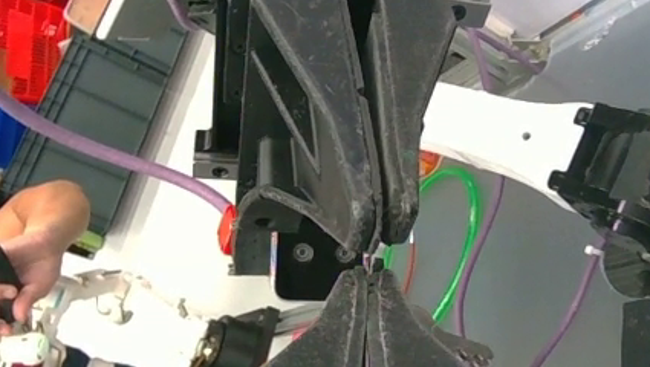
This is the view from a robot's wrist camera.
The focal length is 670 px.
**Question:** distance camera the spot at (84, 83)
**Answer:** Somewhere near 220.4 centimeters.

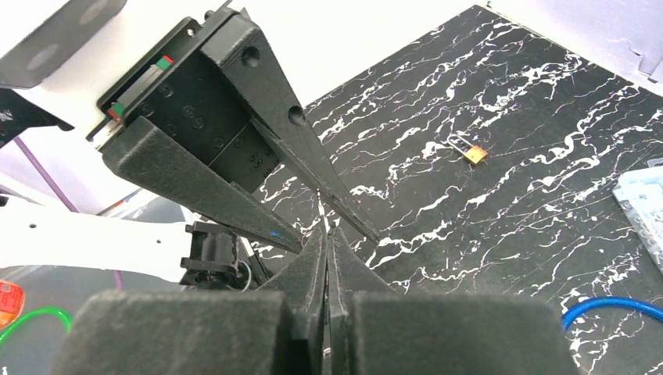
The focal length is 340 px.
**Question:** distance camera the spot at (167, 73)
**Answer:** Somewhere near 12.3 centimeters.

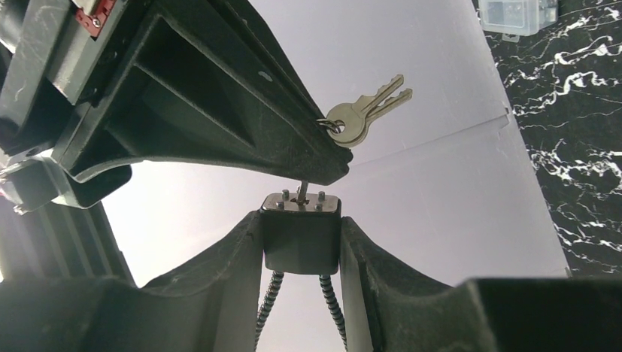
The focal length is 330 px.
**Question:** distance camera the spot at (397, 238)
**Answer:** Somewhere near 74.2 centimeters.

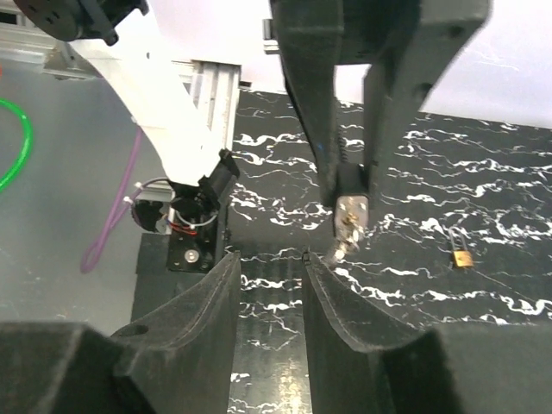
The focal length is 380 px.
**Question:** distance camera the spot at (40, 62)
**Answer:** Somewhere near 67.7 centimeters.

